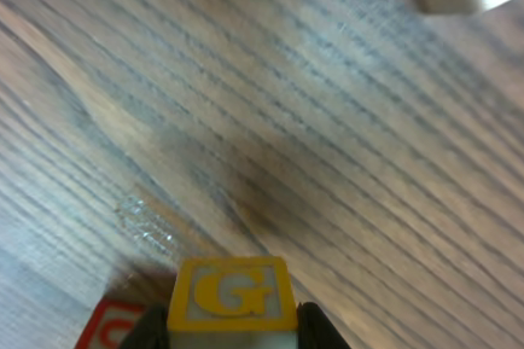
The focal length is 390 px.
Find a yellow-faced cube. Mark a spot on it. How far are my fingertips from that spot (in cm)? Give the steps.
Where the fingertips would meet: at (245, 323), depth: about 9.5 cm
Yellow-faced cube: at (232, 321), depth: about 8.4 cm
Forward = object depth - fingertip depth = 8.4 - 9.5 = -1.1 cm
Right of the fingertips: about -0.3 cm
Down from the fingertips: about -0.4 cm
Straight-line distance = sqrt(forward^2 + right^2 + down^2) = sqrt((-1.1)^2 + (-0.3)^2 + (-0.4)^2) = 1.2 cm
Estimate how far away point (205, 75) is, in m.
0.123
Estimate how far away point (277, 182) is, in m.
0.137
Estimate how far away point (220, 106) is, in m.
0.127
